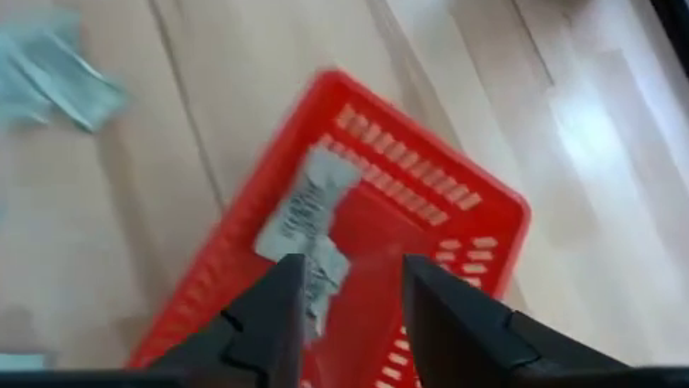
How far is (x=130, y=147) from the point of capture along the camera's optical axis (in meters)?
0.209

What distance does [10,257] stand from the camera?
18.2cm

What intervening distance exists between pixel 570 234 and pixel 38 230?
0.284 meters

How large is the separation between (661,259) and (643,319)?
0.044 m

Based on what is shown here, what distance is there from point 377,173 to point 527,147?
11.6 cm

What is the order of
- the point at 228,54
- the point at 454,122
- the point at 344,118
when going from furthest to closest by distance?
the point at 454,122 > the point at 228,54 > the point at 344,118

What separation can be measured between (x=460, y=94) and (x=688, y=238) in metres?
0.187

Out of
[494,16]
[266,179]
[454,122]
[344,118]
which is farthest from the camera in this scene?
[494,16]

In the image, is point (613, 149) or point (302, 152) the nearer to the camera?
point (302, 152)

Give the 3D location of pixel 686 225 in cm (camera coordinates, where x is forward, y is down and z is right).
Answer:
(32.0, 2.1, 23.0)

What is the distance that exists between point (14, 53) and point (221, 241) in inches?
5.23

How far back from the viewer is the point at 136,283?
0.197 meters

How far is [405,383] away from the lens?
20.4cm

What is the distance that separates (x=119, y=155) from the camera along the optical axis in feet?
0.679

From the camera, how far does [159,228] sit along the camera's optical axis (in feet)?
0.674

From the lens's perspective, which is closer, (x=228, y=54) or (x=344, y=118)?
(x=344, y=118)

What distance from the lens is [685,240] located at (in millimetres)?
316

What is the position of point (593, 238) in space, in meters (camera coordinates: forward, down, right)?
(0.290, 0.027, 0.153)

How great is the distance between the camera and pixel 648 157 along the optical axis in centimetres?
32.3

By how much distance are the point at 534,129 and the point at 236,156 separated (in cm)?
18.6

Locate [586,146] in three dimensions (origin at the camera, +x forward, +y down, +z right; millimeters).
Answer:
(307, -31, 156)

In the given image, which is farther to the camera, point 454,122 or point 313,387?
point 454,122

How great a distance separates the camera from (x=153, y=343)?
146 millimetres
